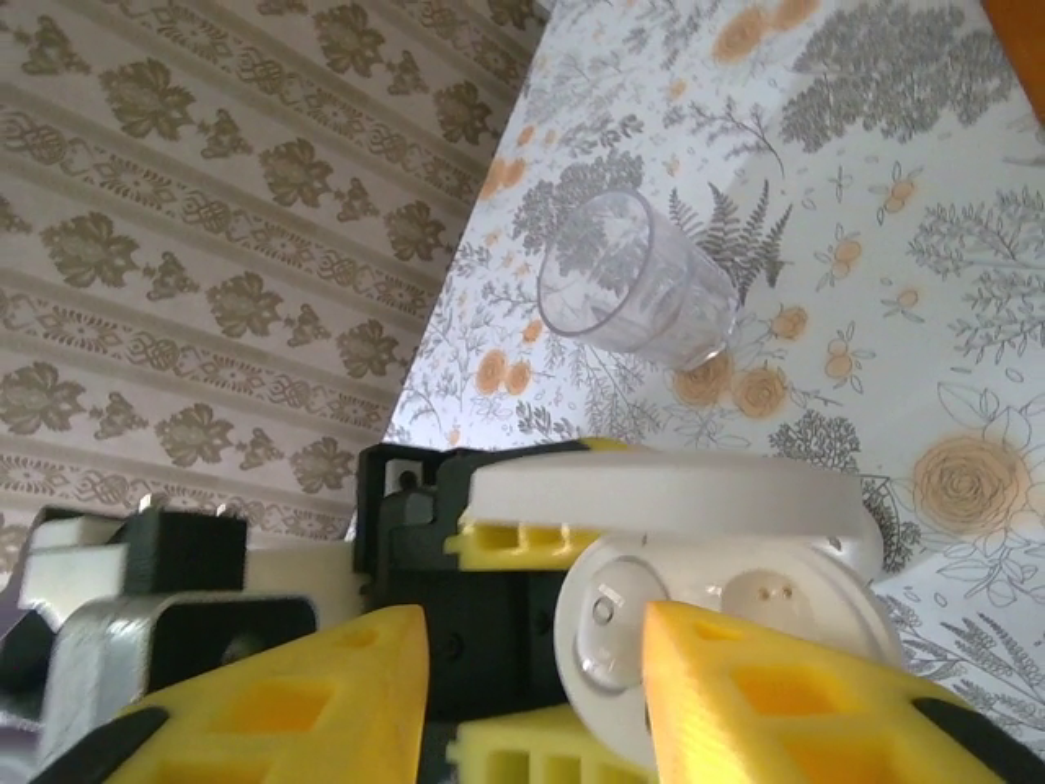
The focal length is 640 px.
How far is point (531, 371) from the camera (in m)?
0.499
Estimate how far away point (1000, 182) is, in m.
0.276
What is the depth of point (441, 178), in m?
0.713
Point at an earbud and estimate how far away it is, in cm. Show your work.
Location: (608, 649)
Edges: (597, 686), (636, 561)
Apparent size = sqrt((636 - 597)^2 + (686 - 561)^2) = 131 px
Real size: about 2.4 cm
Distance = focal length * real size / apparent size = 640 * 2.4 / 131 = 11.7 cm
